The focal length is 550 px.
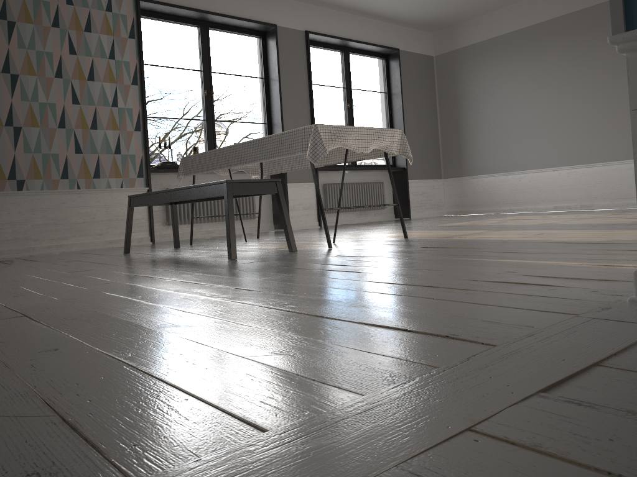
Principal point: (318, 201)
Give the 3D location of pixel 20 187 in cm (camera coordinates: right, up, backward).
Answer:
(-274, 13, -506)

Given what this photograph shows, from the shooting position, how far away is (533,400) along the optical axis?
0.69 m

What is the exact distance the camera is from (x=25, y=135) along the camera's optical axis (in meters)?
5.11

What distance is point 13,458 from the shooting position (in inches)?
24.4

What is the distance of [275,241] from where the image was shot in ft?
15.5

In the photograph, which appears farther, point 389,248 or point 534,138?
point 534,138

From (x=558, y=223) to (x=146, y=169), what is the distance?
4038mm

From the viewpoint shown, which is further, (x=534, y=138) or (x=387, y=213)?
(x=387, y=213)

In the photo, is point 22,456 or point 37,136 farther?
point 37,136

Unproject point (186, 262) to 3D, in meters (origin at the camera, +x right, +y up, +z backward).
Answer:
(-0.76, -0.35, -3.14)

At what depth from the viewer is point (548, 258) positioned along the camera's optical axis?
219cm

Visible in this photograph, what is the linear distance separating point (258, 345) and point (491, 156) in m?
7.78

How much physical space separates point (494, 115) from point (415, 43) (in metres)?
1.73

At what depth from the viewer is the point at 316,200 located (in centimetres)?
728

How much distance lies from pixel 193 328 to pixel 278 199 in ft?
6.99

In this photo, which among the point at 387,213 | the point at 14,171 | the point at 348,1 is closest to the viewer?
the point at 14,171

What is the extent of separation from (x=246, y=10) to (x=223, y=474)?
22.2ft

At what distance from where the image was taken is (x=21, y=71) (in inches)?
201

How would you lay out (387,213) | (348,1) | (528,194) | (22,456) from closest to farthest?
(22,456), (348,1), (528,194), (387,213)

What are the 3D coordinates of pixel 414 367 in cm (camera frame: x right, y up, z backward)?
(15, -26, -85)

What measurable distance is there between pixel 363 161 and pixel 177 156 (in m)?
18.5

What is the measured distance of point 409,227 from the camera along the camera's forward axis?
5570 mm

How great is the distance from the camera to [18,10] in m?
5.13
